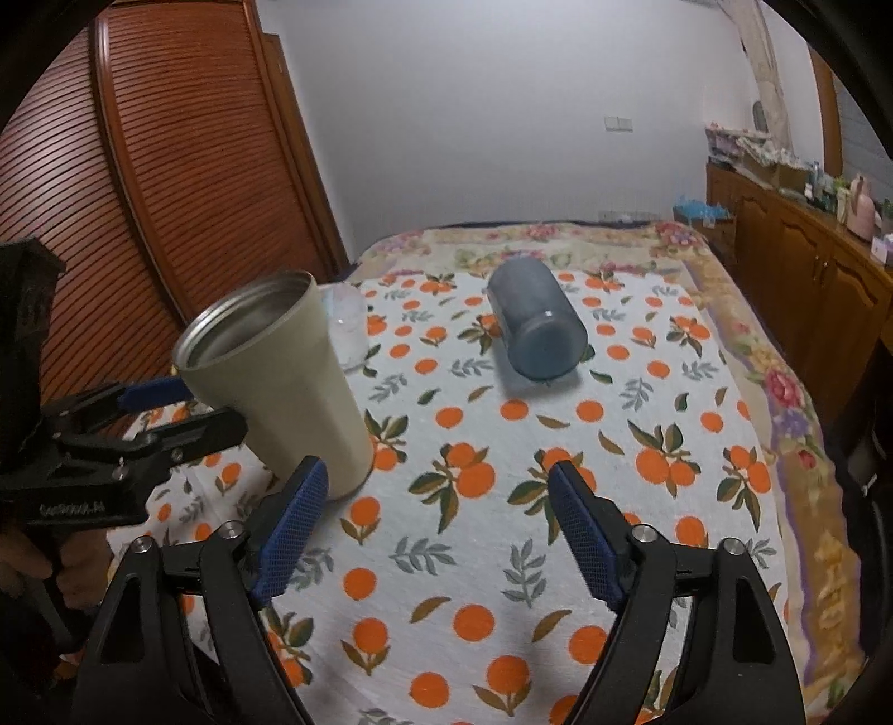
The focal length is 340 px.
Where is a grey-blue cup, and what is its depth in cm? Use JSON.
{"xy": [536, 318], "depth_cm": 23.3}
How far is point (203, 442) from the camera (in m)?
0.118
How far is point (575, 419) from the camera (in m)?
0.230
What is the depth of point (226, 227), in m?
0.863
